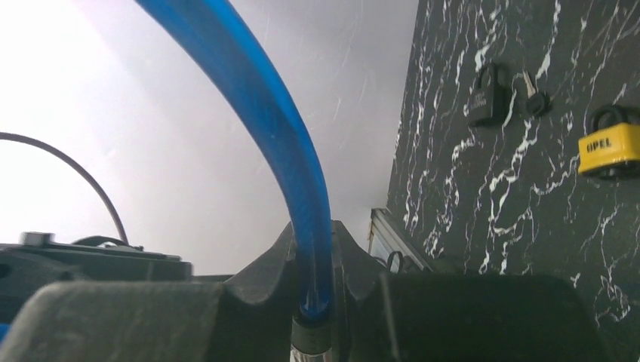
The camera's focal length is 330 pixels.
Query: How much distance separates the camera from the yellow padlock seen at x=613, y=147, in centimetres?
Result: 28.1
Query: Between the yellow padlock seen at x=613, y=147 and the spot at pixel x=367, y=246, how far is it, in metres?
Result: 0.720
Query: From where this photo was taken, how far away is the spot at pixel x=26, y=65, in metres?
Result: 0.665
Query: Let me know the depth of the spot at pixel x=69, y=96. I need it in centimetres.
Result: 69.7
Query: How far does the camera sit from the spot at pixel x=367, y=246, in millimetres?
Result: 959
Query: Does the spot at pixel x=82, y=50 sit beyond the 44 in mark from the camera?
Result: Nope
